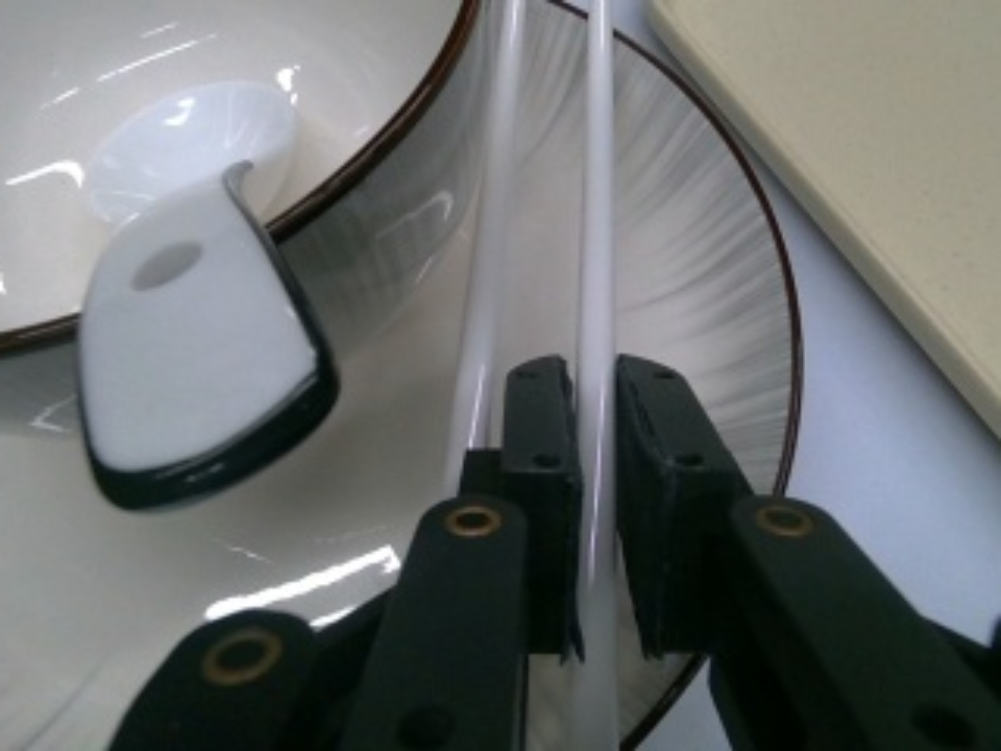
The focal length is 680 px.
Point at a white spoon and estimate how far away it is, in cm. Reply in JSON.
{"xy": [204, 352], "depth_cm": 4.8}
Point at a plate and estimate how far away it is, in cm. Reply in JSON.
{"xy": [32, 589], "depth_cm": 12.1}
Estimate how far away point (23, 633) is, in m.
0.117
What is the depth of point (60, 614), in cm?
11.9
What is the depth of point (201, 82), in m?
0.138
